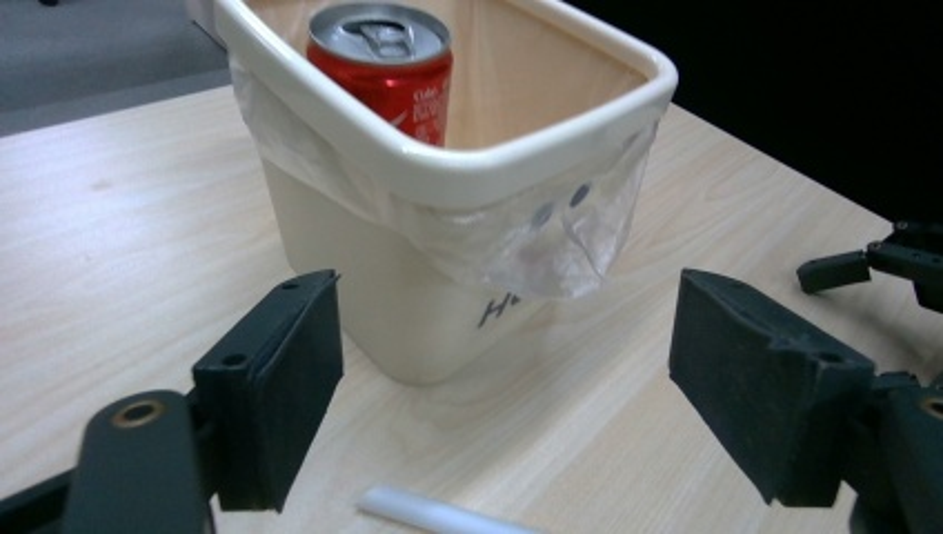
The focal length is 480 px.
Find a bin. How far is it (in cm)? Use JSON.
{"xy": [470, 230], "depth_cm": 16.1}
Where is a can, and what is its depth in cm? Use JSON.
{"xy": [379, 43], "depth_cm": 17.9}
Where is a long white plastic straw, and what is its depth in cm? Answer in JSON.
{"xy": [390, 503], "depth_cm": 20.8}
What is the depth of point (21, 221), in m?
0.29
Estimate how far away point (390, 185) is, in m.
0.15
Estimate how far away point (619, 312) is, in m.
0.31
